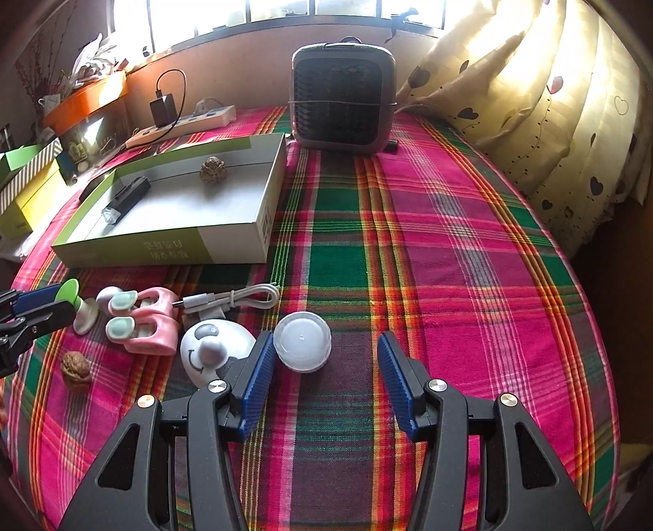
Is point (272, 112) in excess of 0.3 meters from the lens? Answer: Yes
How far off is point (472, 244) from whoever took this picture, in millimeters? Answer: Approx. 176 millimeters
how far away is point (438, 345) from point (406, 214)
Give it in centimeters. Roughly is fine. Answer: Approx. 11 centimeters
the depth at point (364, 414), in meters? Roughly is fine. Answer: Approx. 0.11 meters
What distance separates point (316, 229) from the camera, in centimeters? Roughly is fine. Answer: Approx. 18 centimeters
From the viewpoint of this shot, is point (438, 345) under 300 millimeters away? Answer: Yes
